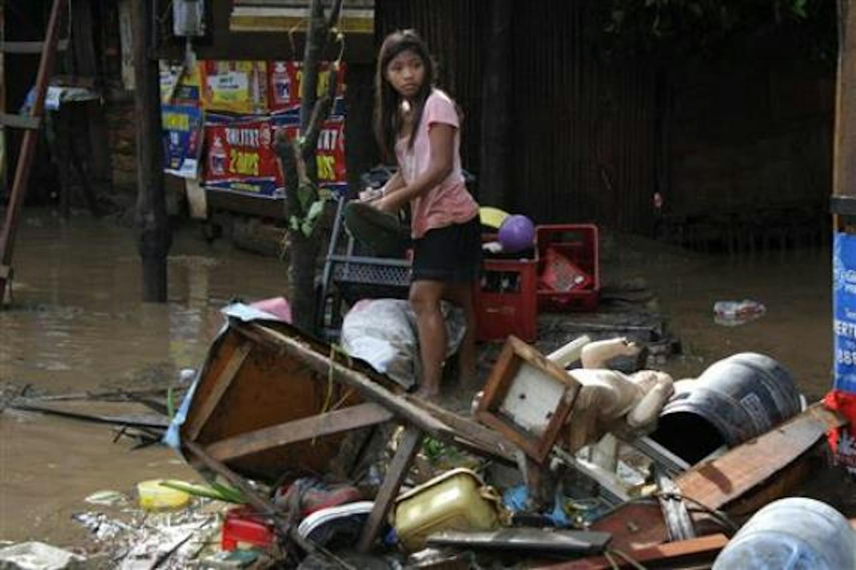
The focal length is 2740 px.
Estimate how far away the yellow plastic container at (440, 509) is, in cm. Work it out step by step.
Edges: (393, 530), (499, 499)
True span ≈ 33.3 cm
Span in the image = √((499 - 393)² + (530 - 499)²) = 110 px
Distance from the camera = focal length · true span / span in the image = 2740 · 33.3 / 110 = 829.5 cm
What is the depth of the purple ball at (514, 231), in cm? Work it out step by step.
Edges: (516, 214), (516, 252)
True span ≈ 20.1 cm
Span in the image = 252 - 214 = 38 px
Distance from the camera = focal length · true span / span in the image = 2740 · 20.1 / 38 = 1449.3 cm
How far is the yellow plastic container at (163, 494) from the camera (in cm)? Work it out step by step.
Edges: (136, 498), (190, 494)
True span ≈ 20.2 cm
Span in the image = √((190 - 136)² + (498 - 494)²) = 54 px
Distance from the camera = focal length · true span / span in the image = 2740 · 20.2 / 54 = 1025.0 cm
